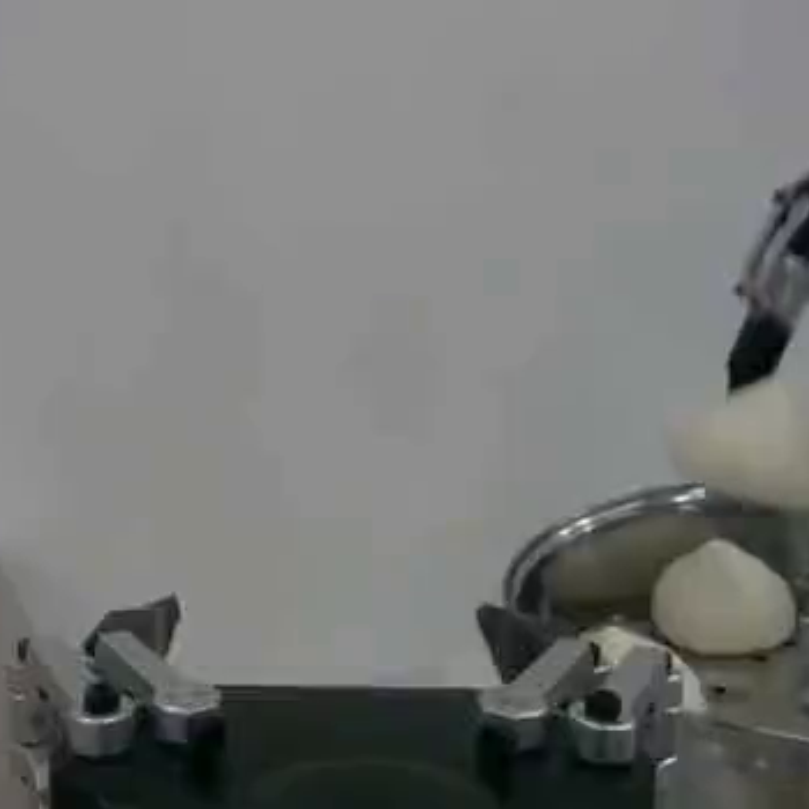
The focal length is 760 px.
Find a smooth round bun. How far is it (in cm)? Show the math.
Position in the image: (722, 597)
Opposite edges: (723, 542), (723, 655)
Apparent size = 655 − 542 = 113 px
True size ≈ 6.4 cm
Distance = focal length × true size ÷ apparent size = 760 × 6.4 ÷ 113 = 43.0 cm
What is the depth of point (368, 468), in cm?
73.5
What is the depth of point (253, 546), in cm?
76.4
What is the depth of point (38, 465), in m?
0.77
